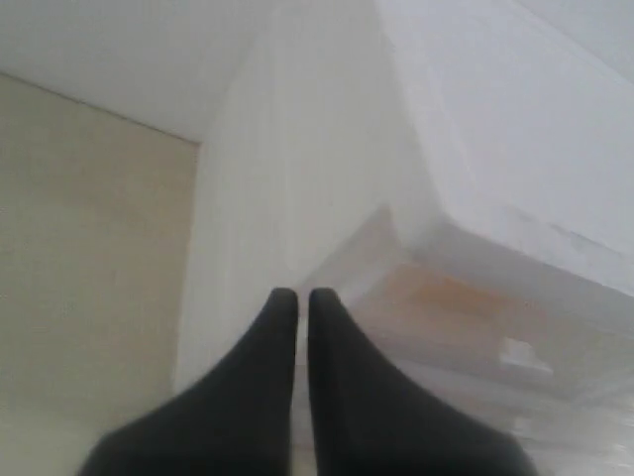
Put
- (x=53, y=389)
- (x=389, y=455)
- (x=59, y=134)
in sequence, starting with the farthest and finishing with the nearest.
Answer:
(x=59, y=134), (x=53, y=389), (x=389, y=455)

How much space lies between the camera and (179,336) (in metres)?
0.342

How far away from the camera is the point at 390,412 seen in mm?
65

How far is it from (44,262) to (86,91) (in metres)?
0.164

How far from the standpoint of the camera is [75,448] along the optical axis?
27.5 cm

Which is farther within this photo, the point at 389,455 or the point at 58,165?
the point at 58,165

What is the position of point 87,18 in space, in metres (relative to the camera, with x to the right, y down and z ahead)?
(-0.170, -0.148, 0.369)

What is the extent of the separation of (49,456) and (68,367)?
0.050 m

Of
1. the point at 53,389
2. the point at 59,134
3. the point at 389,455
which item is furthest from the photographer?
the point at 59,134

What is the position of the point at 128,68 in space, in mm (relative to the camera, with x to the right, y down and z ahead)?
(-153, -120, 403)

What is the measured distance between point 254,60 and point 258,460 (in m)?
0.362

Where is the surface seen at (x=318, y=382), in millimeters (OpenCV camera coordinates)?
(1, 31, 92)

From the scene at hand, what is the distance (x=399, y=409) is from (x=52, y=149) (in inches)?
15.42

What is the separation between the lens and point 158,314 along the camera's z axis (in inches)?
13.63

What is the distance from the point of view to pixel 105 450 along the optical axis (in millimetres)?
52

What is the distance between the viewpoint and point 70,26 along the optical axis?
37.4cm

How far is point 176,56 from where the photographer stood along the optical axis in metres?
0.395

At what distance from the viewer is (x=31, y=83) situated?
0.411 m

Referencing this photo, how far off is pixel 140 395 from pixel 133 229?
4.96 inches

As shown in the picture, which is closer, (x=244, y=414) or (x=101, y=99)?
(x=244, y=414)

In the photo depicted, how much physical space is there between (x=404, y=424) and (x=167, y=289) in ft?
1.067

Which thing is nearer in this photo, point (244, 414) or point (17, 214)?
point (244, 414)

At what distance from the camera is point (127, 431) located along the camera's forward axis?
0.056 metres
